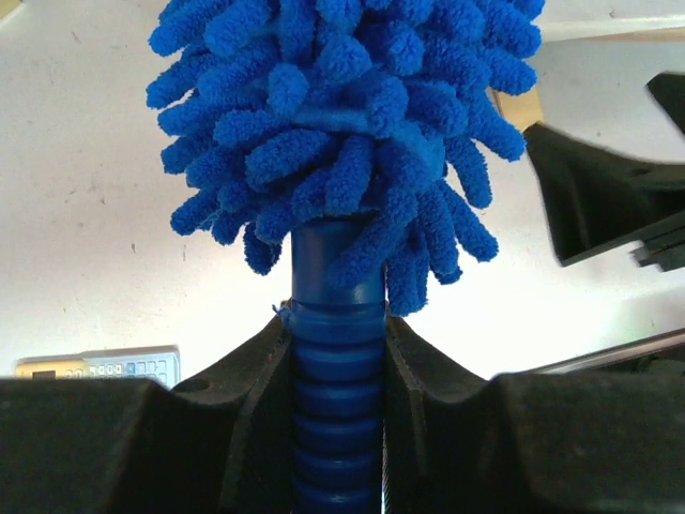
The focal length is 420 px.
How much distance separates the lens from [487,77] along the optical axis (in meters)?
0.09

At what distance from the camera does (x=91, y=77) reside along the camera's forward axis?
0.48 m

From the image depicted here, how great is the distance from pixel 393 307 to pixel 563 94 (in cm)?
52.9

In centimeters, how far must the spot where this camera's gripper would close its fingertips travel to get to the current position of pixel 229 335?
33.9

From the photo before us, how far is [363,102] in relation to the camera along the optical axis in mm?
88

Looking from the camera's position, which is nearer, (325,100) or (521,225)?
(325,100)

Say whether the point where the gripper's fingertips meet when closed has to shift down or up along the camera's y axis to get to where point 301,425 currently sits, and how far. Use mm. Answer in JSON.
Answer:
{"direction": "down", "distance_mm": 24}

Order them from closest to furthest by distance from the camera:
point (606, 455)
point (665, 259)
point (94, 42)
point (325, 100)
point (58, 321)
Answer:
point (606, 455) < point (325, 100) < point (665, 259) < point (58, 321) < point (94, 42)

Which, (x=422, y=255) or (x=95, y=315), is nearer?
(x=422, y=255)

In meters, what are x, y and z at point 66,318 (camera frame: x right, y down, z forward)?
(-0.298, 0.067, 0.450)

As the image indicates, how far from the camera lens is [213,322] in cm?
45.9

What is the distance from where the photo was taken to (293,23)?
0.09m

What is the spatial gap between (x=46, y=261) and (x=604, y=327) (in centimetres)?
63.4

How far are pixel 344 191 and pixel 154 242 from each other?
1.419ft

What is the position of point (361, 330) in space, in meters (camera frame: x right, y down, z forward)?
(0.005, 0.018, 0.104)

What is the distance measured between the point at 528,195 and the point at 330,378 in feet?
1.53

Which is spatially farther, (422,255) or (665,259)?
(665,259)

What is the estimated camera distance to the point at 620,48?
1.726 feet

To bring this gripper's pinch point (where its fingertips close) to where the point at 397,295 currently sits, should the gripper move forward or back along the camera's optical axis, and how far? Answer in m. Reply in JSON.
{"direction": "back", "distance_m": 0.045}

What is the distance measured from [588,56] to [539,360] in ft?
1.25

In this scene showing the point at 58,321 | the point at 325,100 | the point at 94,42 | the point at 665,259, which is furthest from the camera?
the point at 94,42

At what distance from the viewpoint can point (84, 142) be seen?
18.53 inches

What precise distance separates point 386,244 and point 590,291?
1.596 feet

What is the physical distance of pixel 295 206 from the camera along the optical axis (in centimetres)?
9.1

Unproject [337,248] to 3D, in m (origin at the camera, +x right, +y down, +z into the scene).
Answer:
(-0.001, -0.002, 0.100)

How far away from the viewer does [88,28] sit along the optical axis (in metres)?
0.48

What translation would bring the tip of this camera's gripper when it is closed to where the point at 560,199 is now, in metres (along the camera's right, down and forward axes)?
(0.118, -0.048, 0.074)
